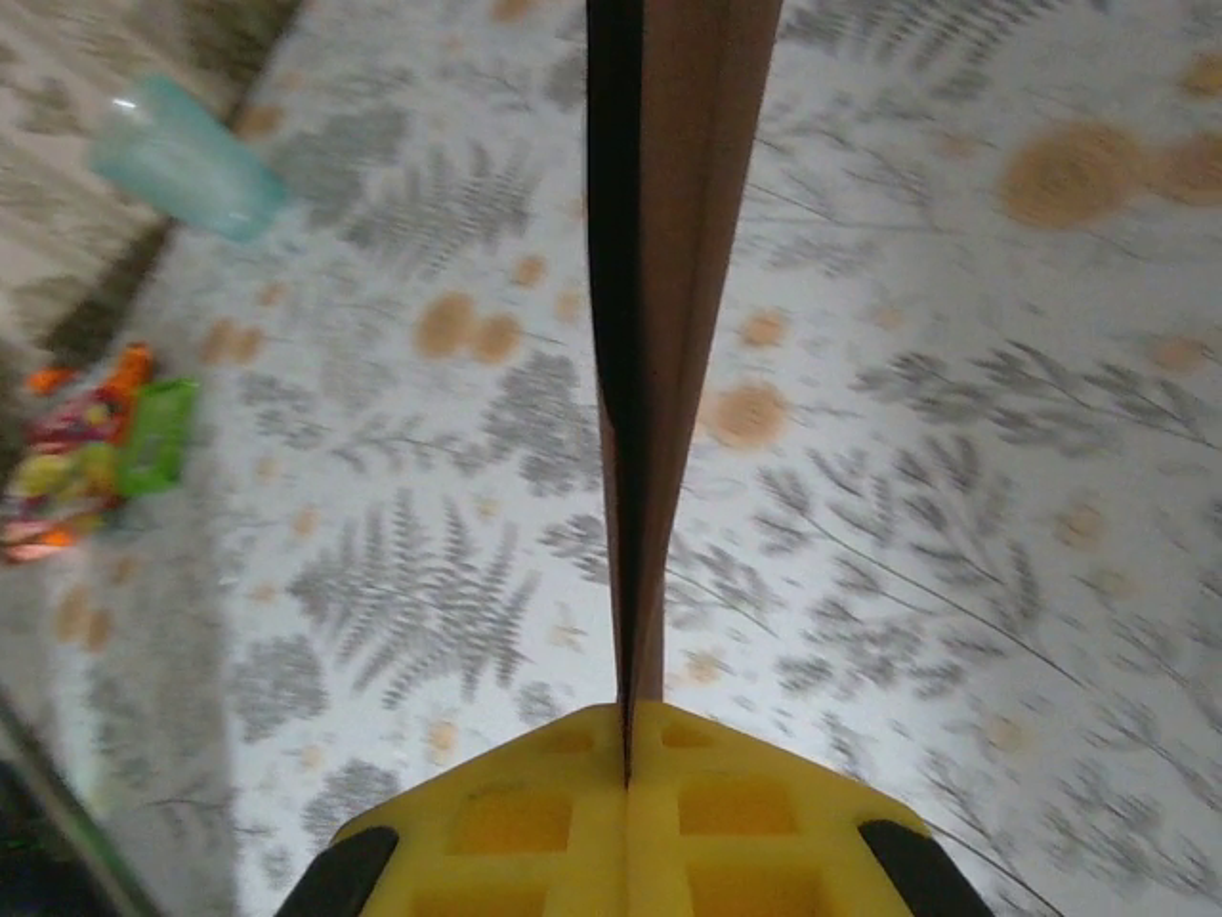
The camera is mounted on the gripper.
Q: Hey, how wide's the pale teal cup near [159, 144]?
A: 7.0 cm
